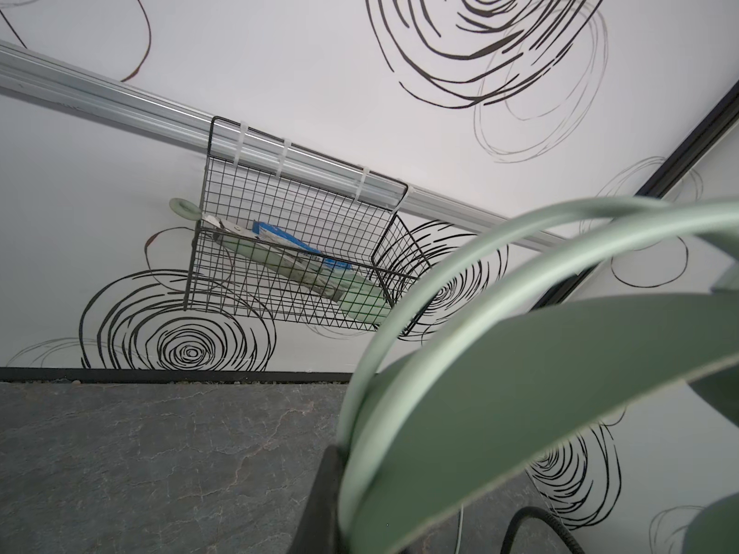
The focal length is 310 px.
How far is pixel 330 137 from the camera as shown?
1.347 feet

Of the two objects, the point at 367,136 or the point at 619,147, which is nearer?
the point at 367,136

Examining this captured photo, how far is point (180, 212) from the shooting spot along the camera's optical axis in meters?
0.224

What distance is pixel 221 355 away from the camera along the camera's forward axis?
58.8cm

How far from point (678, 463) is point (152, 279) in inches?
36.98

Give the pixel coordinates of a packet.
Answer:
(284, 239)

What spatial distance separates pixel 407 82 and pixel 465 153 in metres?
0.143

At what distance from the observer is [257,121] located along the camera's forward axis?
37.2 centimetres

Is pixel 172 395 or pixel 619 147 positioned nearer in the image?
pixel 172 395

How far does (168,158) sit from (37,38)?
0.136 m

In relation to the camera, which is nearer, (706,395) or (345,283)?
(706,395)

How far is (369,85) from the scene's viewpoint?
38.7 cm

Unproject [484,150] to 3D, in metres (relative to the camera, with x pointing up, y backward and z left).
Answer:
(0.183, -0.496, -0.177)

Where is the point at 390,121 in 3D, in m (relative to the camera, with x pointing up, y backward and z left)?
(0.196, -0.423, -0.027)

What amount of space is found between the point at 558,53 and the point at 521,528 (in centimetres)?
76.3

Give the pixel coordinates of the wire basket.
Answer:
(294,201)

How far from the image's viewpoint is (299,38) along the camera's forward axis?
338 mm

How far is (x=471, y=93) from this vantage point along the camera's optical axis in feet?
1.428

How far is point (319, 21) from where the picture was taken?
0.335 m
